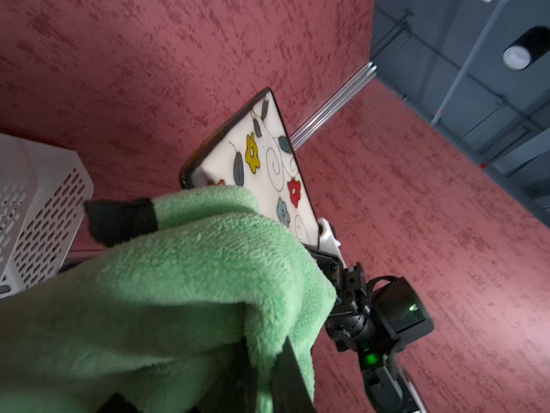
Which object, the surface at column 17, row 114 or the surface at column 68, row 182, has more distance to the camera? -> Seen from the camera, of the surface at column 17, row 114 and the surface at column 68, row 182 the further one is the surface at column 68, row 182.
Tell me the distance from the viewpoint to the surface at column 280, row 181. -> The z-distance from the camera to the surface at column 280, row 181 is 266mm.
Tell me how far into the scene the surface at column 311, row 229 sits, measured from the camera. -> In this image, the depth of the surface at column 311, row 229 is roughly 340mm.
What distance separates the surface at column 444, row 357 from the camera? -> In this image, the depth of the surface at column 444, row 357 is roughly 629mm.
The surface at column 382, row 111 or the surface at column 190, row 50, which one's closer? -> The surface at column 190, row 50 and the surface at column 382, row 111 differ in depth, and the closer of them is the surface at column 190, row 50.
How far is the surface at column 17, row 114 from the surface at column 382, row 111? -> As the crow flies, the surface at column 17, row 114 to the surface at column 382, row 111 is 857mm.
